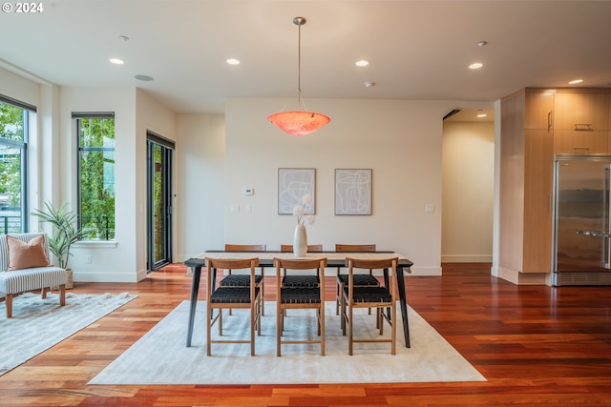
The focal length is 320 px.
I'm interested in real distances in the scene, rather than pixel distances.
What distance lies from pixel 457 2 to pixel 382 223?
11.0 feet

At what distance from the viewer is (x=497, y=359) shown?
251 cm

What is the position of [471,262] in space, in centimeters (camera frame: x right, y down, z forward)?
(336, 120, 655)

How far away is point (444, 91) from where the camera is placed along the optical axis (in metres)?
4.87

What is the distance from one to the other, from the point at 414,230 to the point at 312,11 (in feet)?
12.3

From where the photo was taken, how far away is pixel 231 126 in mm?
5230

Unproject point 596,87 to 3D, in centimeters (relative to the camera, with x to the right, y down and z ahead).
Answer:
(424, -170, 470)

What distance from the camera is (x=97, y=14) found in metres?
2.82

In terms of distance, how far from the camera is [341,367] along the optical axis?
93.4 inches

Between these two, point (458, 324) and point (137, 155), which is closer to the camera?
point (458, 324)

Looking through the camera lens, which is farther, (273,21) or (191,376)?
(273,21)

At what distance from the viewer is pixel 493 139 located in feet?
21.5

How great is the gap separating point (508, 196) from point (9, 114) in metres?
7.23

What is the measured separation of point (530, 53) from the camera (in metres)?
3.54

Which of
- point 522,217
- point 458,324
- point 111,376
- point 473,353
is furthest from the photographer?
point 522,217

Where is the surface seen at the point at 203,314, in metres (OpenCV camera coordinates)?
(-1.11, 1.20, 3.51)

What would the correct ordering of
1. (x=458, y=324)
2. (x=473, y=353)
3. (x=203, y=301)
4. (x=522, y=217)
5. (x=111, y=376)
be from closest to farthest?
(x=111, y=376), (x=473, y=353), (x=458, y=324), (x=203, y=301), (x=522, y=217)

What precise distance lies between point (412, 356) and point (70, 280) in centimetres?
457

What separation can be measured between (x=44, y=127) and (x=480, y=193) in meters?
7.62

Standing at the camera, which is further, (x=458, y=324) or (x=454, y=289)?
(x=454, y=289)

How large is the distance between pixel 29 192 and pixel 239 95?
10.8 feet

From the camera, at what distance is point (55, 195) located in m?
4.73

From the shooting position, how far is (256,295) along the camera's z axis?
3.05m
